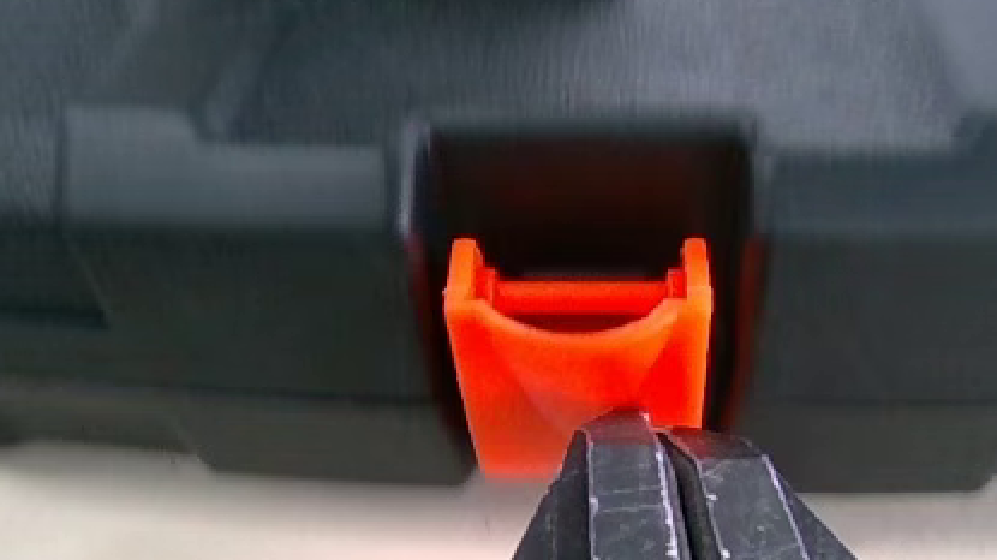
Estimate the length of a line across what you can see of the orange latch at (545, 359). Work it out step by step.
Physical span ≈ 2.7 cm
Edge pixels: (455, 359), (707, 359)
Span in pixels = 707 − 455 = 252 px
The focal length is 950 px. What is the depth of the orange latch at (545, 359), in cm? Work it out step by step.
Depth = focal length × physical span ÷ span in pixels = 950 × 2.7 ÷ 252 = 10.2 cm
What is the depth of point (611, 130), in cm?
9.8
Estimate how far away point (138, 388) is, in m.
0.117
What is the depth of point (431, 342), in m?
0.107
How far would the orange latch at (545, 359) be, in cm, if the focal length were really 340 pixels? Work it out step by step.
Depth = focal length × physical span ÷ span in pixels = 340 × 2.7 ÷ 252 = 3.6 cm
